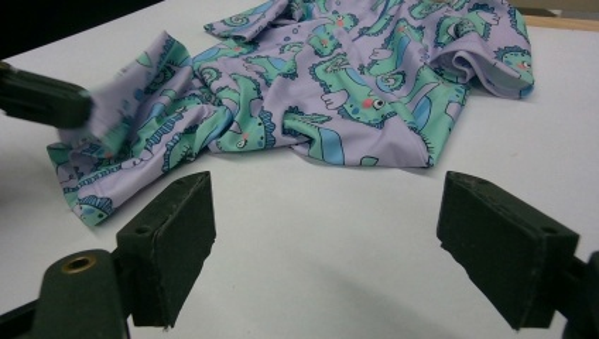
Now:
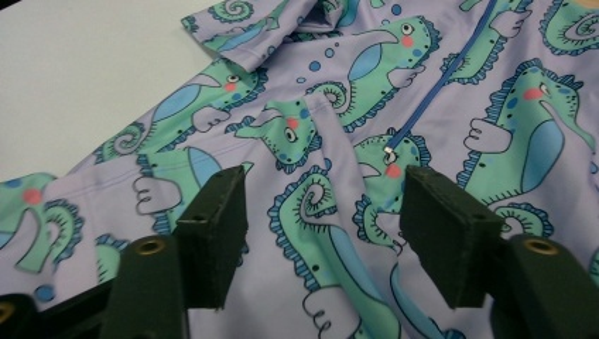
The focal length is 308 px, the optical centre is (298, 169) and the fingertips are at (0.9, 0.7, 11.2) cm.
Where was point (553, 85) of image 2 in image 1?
[411, 29]
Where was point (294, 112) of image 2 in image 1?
[275, 54]
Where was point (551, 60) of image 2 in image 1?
[413, 21]
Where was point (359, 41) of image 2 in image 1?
[312, 23]
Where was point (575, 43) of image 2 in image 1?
[424, 14]
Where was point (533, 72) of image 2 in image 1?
[402, 22]
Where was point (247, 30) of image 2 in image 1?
[246, 25]
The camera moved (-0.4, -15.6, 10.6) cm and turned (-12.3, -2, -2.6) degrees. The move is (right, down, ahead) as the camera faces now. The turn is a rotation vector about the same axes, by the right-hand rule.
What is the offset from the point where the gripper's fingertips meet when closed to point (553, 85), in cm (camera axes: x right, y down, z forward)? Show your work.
In image 1: (411, 29)
Lens distortion: small
Without the rotation = (411, 29) rotated by (12.3, 2, 2.6) degrees = (449, -57)
Shift in y = -57 - 85 = -142 px
Pixels from centre = -57 - 169 = -226 px
Depth = (focal length * move down - pixels from centre * move ahead) / shift = (308 * (-15.6) - (-226) * 10.6) / (-142) = (-4804.8 - (-2395.6)) / (-142) = -2409.2 / (-142) = 17.0 cm
Right of the camera = (x - centre x) * depth / focal length = (553 - 298) * 17.0 / 308 = 14.1 cm
Down from the camera = (y - centre y) * depth / focal length = (85 - 169) * 17.0 / 308 = -4.6 cm
Offset = (right, down, depth) - fingertips = (14.1, -4.6, 17.0) - (0.9, 0.7, 11.2) = (13.2, -5.3, 5.8) cm
Would the fingertips close on that exact spot? no
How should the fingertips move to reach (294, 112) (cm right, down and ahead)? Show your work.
In image 1: (275, 54)
Lens distortion: small
Without the rotation = (275, 54) rotated by (12.3, 2, 2.6) degrees = (291, -30)
Shift in y = -30 - 112 = -142 px
Pixels from centre = -30 - 169 = -199 px
Depth = (focal length * move down - pixels from centre * move ahead) / shift = (308 * (-15.6) - (-199) * 10.6) / (-142) = (-4804.8 - (-2109.4)) / (-142) = -2695.4 / (-142) = 19.0 cm
Right of the camera = (x - centre x) * depth / focal length = (294 - 298) * 19.0 / 308 = -0.2 cm
Down from the camera = (y - centre y) * depth / focal length = (112 - 169) * 19.0 / 308 = -3.5 cm
Offset = (right, down, depth) - fingertips = (-0.2, -3.5, 19.0) - (0.9, 0.7, 11.2) = (-1.1, -4.2, 7.8) cm
Would the fingertips close on that exact spot? no
